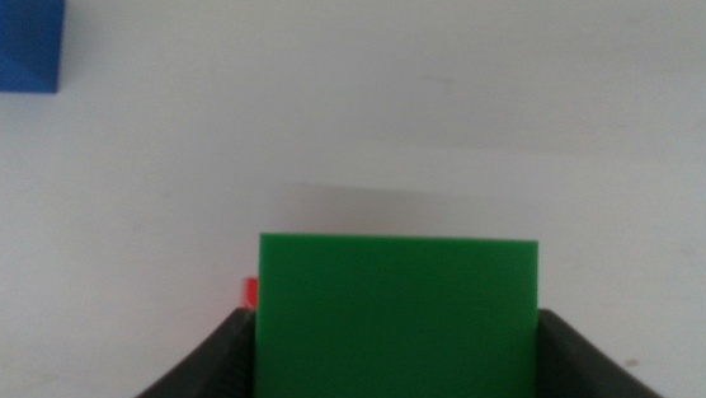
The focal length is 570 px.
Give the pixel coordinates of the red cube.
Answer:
(250, 291)

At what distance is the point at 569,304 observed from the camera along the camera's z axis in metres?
0.274

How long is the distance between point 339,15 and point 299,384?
8.39 inches

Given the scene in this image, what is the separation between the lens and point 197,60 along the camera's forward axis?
27.4 centimetres

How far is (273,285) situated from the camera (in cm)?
11.2

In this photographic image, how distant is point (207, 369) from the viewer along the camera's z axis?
89 mm

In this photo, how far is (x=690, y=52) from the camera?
293 mm

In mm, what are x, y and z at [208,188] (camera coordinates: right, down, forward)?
(-66, -5, 265)

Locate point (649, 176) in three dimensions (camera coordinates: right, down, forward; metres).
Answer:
(0.146, -0.011, 0.283)

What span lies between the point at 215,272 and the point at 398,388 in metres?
0.169

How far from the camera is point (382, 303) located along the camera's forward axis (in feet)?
0.365

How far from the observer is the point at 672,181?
28.3cm

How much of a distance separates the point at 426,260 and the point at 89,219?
0.691 ft

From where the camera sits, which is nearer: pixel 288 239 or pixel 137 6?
pixel 288 239

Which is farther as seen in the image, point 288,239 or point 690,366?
point 690,366

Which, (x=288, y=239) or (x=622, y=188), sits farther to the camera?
(x=622, y=188)

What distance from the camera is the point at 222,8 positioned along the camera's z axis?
278 millimetres

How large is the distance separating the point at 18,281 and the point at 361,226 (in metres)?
0.162
